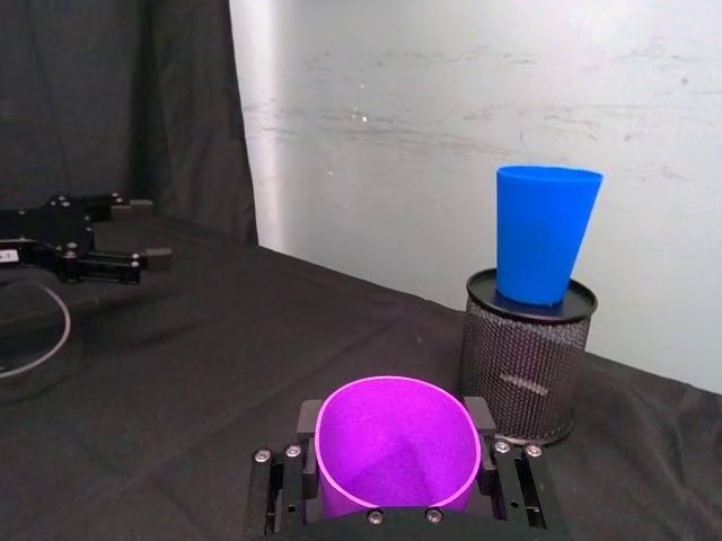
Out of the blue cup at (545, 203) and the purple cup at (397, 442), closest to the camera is the purple cup.
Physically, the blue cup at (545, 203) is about 94 mm in length.
